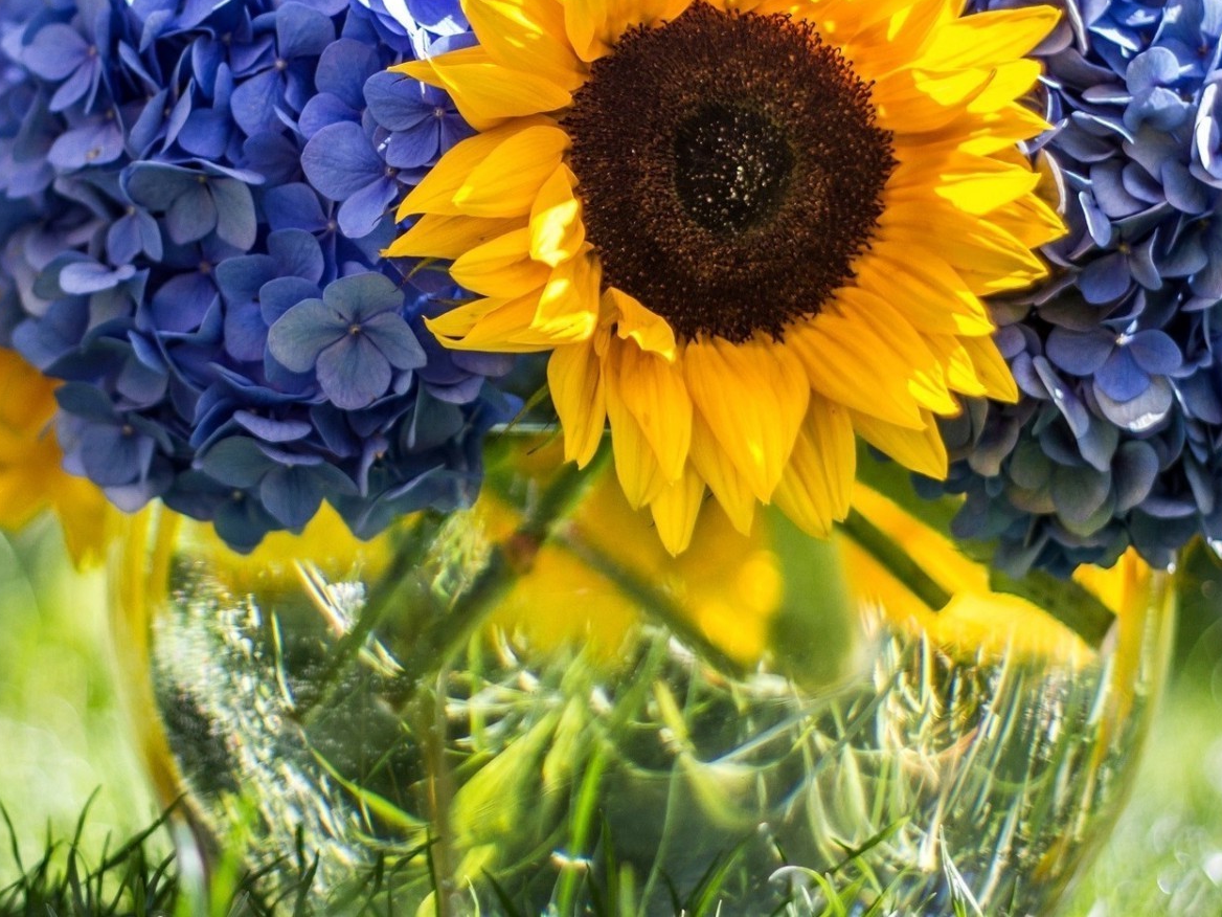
The 3D distance between the sunflower at column 739, row 185 and the glass vase at column 638, row 709 comes to 110 mm.
The actual distance between the yellow petal at column 749, row 404 and the dark sunflower center at column 727, row 170 is close to 45 mm.
The yellow petal at column 749, row 404 is at a depth of 443 mm.
In camera coordinates, the glass vase at column 638, row 709 has a depth of 468 mm.
The vector from the point at column 1184, row 151 to the point at column 789, row 368 has a length of 88 mm.
